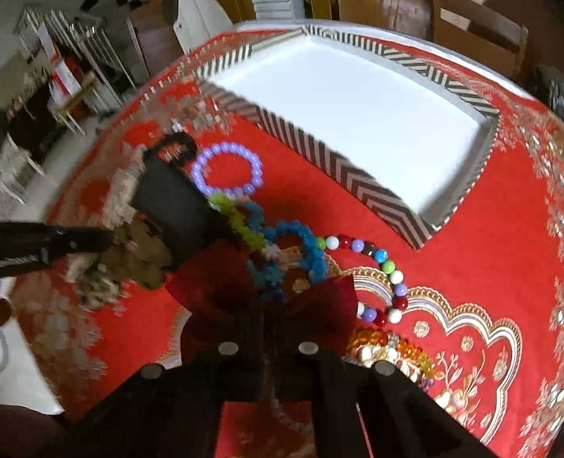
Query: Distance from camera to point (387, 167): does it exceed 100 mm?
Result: Yes
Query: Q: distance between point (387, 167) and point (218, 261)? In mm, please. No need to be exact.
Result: About 159 mm
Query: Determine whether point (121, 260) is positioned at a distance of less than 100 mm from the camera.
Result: No
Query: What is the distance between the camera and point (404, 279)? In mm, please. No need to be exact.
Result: About 155 mm
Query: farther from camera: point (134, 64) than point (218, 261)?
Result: Yes
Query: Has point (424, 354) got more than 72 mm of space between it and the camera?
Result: Yes
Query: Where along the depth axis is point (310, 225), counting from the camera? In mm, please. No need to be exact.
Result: About 182 mm
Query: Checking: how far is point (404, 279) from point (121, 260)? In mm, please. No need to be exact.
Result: About 217 mm
